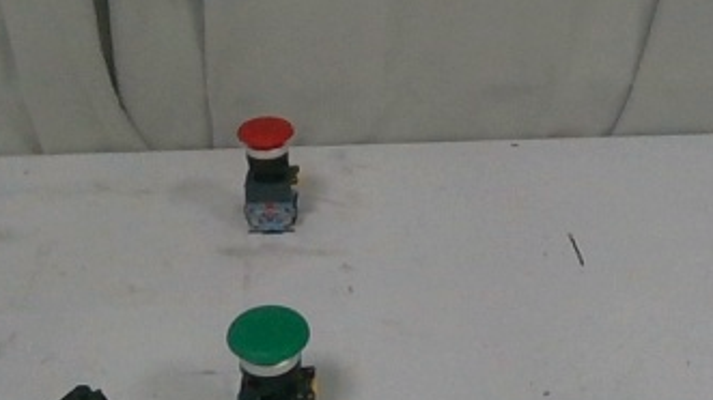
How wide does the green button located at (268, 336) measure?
About 3.8 centimetres, judging by the image.
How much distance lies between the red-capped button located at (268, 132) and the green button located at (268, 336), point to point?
Straight line: 21.4 centimetres.
